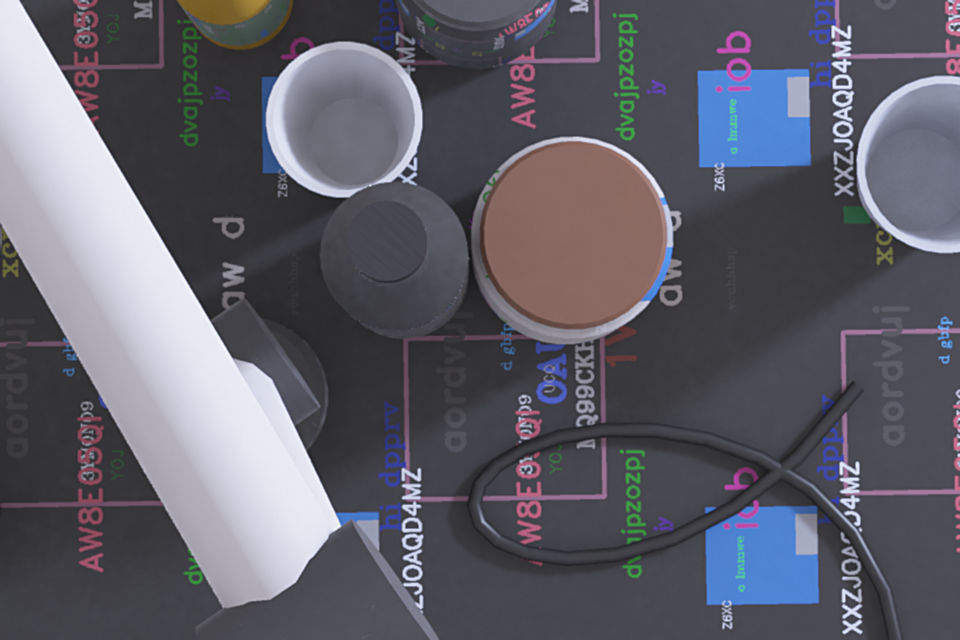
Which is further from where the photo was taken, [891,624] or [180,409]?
[891,624]

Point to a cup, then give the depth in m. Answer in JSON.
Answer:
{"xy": [344, 118], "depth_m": 1.307}

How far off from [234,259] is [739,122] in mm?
238

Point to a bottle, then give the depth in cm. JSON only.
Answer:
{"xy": [396, 259], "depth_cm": 107.8}

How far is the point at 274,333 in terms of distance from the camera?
4.176 ft

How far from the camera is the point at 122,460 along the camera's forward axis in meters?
1.306

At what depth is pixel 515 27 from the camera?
1.207 m

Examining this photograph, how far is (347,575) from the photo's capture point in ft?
2.837

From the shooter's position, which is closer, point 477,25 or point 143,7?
point 477,25

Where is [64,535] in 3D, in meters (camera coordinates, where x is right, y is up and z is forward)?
(-0.188, -0.097, 1.305)

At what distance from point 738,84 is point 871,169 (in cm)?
7.1

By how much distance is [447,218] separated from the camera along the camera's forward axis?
1161 millimetres

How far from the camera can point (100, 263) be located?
2.960ft

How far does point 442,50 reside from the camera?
4.156 feet

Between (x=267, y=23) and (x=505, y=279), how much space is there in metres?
0.173

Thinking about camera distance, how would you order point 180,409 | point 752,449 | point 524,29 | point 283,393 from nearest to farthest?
point 180,409 < point 283,393 < point 524,29 < point 752,449

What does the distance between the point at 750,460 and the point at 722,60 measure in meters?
0.182

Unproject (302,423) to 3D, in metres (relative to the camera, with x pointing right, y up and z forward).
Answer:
(-0.078, -0.046, 1.271)

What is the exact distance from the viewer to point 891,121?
4.174 ft
